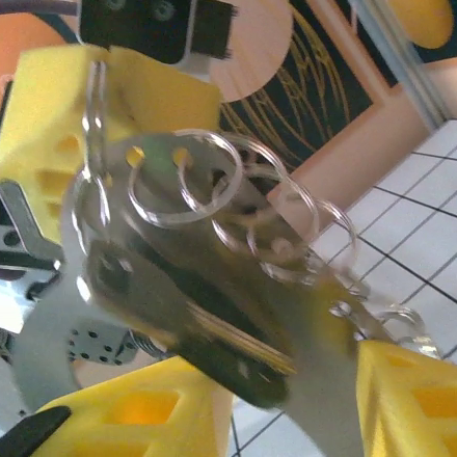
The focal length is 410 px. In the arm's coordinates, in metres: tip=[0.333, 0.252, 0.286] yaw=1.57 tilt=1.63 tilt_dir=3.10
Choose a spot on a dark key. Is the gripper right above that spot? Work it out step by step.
Dark key: at (203, 317)
Spot straight below the gripper: (294, 363)
Gap right in the picture ≈ -0.001 m
Gap up in the picture ≈ -0.013 m (measured in the arm's xy plane; from this camera angle, the point appears above the landing spot)
Picture right, in the arm's axes = (cos(yaw), sin(yaw)) = (cos(1.57), sin(1.57)) = (0.001, 1.000)
Picture up, in the arm's axes = (-sin(yaw), cos(yaw)) = (-1.000, 0.001)
Move = gap right * picture right + gap up * picture up = -0.001 * (0.001, 1.000) + (-0.013) * (-1.000, 0.001) = (0.013, -0.001) m
Goal = tip + move = (0.333, 0.252) + (0.013, -0.001) = (0.346, 0.251) m
Distance to move = sqrt(0.013^2 + (-0.001)^2) = 0.013 m
Lined up (within 0.02 m)? 0.013 < 0.02, so yes
